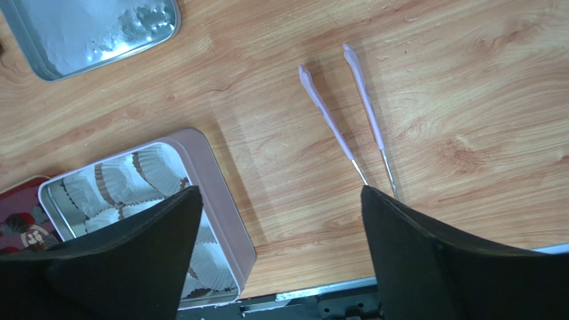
In the pointing direction, the distance still to close between the jaws and the silver tin at [76, 34] is 21 centimetres.
The sideways correction needed to align the end effector with the silver tin at [76, 34] is 21 centimetres to the left.
